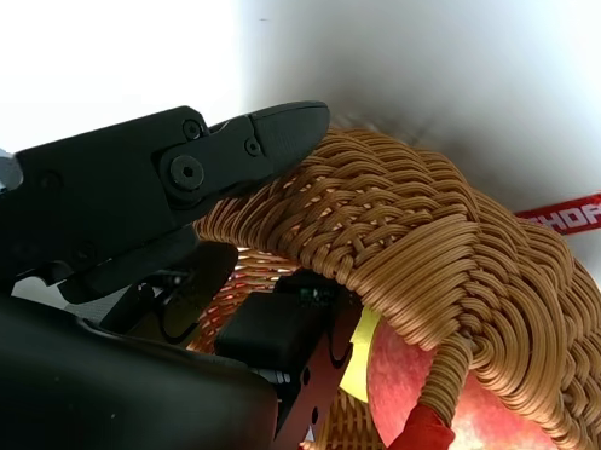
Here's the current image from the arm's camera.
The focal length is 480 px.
66mm: is the point at (599, 413) farther than that from the camera? (yes/no) Yes
Is distance camera to the point at (531, 156) smaller than 500mm? (yes/no) Yes
How far does the camera sit from the point at (353, 173)? Tell me briefly. About 150mm from the camera.
What's the additional depth of the point at (52, 7) compared with the point at (51, 259)? Answer in a sentence. I'd say 133mm.
For this image, is the point at (56, 273) less than 110mm away from the camera? (yes/no) Yes
What's the z-distance of the point at (541, 242) from the camera? Tell me briefly. 164mm or so.
I need the actual distance from the point at (531, 156) to the point at (51, 259), not the on-screen one. Answer in a sentence. I get 181mm.
